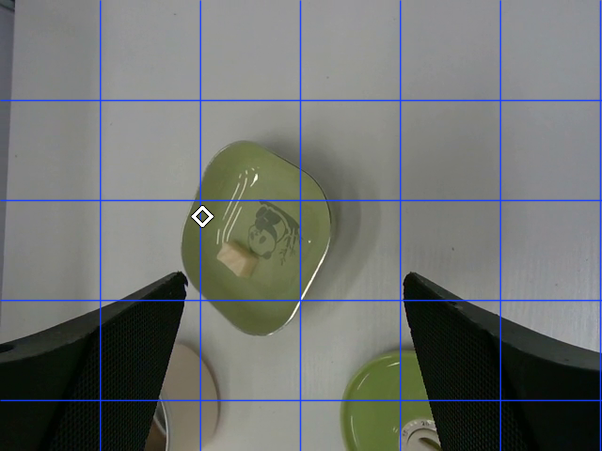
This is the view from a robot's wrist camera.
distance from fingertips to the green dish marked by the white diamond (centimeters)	21.5
